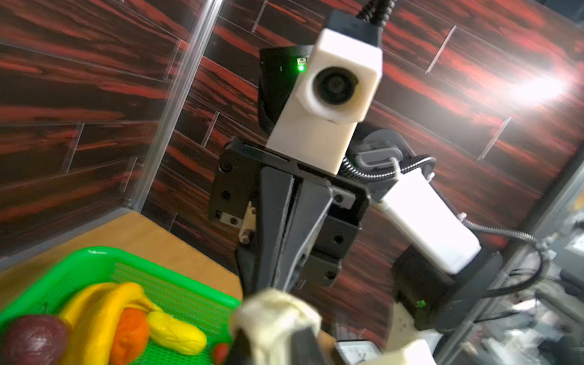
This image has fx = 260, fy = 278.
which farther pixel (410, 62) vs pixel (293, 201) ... pixel (410, 62)
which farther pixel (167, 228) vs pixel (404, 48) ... pixel (167, 228)
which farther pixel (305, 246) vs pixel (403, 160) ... pixel (403, 160)
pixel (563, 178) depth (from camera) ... 68.1 centimeters
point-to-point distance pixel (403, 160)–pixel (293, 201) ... 19.5 centimeters
